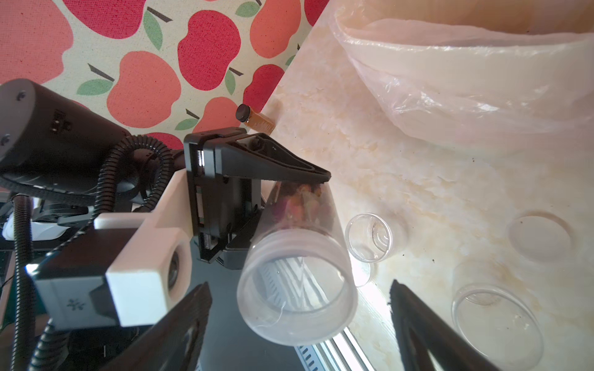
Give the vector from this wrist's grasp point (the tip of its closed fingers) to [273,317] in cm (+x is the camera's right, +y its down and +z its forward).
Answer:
(-1.3, 1.2, 0.5)

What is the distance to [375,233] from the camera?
1.290 feet

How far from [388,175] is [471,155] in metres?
0.127

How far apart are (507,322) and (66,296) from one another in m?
0.437

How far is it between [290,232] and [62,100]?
15.4 centimetres

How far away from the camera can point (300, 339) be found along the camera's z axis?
98 mm

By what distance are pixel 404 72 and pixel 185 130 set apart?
63.3 cm

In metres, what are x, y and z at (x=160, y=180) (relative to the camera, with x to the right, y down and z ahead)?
(-0.105, 0.001, 0.158)

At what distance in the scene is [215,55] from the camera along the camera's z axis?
0.554 metres

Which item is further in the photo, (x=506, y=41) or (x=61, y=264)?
(x=506, y=41)

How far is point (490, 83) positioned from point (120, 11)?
615 millimetres

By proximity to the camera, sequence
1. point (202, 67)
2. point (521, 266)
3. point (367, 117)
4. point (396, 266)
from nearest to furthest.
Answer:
point (521, 266)
point (396, 266)
point (367, 117)
point (202, 67)

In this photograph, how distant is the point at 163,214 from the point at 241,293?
61mm

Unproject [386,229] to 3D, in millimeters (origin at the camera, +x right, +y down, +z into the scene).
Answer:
(163, 87, 382)

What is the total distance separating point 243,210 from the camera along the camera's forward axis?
18.9 centimetres

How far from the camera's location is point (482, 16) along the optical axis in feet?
0.946

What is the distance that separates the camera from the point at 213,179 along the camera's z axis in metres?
0.149

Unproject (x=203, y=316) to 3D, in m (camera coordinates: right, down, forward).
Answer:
(-0.043, 0.058, 0.095)

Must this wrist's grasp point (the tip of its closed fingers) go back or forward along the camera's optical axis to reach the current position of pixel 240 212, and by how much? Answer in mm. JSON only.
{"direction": "forward", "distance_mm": 89}

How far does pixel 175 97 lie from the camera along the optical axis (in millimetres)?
562

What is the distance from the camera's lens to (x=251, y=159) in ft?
0.472

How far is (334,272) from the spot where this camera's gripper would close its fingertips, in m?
0.019

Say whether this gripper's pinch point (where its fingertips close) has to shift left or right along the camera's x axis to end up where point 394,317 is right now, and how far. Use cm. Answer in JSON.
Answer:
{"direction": "right", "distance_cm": 4.2}

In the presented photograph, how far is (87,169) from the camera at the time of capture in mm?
133

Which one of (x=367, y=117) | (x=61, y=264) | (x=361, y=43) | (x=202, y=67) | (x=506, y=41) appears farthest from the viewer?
(x=202, y=67)

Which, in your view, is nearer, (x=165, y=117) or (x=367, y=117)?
(x=367, y=117)

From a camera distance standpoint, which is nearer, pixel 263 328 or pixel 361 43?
pixel 263 328
